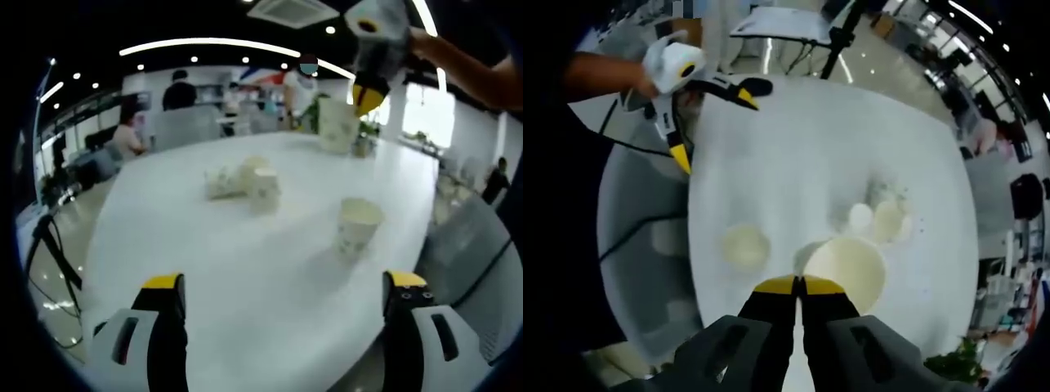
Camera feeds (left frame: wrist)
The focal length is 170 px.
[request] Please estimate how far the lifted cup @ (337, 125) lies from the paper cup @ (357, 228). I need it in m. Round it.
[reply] Approx. 0.14 m
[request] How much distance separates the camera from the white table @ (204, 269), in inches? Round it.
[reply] Approx. 9 in
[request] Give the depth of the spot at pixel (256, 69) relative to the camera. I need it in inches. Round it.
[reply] Approx. 172 in
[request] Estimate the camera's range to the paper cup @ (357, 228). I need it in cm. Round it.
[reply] Approx. 21 cm
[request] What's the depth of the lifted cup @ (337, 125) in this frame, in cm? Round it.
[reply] Approx. 22 cm
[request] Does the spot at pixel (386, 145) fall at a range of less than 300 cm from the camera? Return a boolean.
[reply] True
